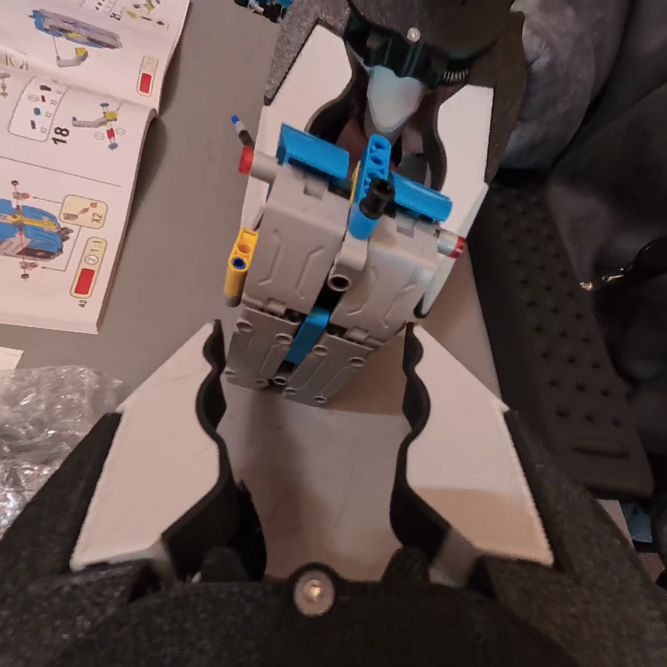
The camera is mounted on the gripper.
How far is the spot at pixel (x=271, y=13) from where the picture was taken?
Roughly 39.7 cm.

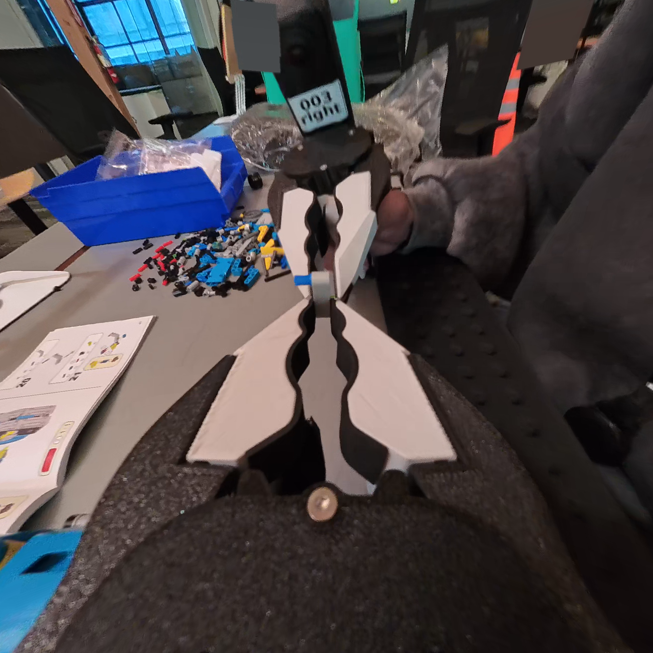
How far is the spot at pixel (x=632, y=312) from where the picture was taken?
Roughly 16.3 cm.

